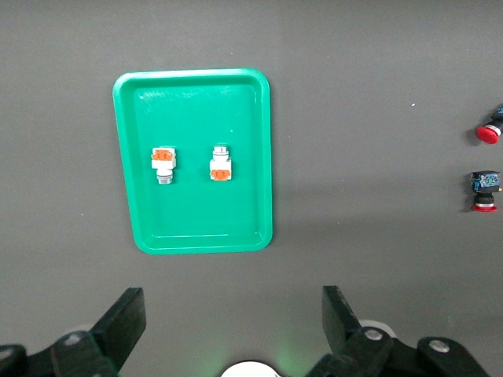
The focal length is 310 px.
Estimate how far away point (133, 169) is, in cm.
54.6
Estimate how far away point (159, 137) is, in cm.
55.5
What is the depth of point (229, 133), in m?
0.556
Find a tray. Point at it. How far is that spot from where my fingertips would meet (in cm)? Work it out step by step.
Where the fingertips would meet: at (234, 306), depth ≈ 16.4 cm
Tray: at (196, 212), depth ≈ 59.5 cm
Forward = object depth - fingertip depth = 59.5 - 16.4 = 43.1 cm
Right of the fingertips ≈ -10.2 cm
Down from the fingertips ≈ -2.2 cm
Total distance = √(forward² + right² + down²) = √(43.1² + (-10.2)² + (-2.2)²) = 44.3 cm
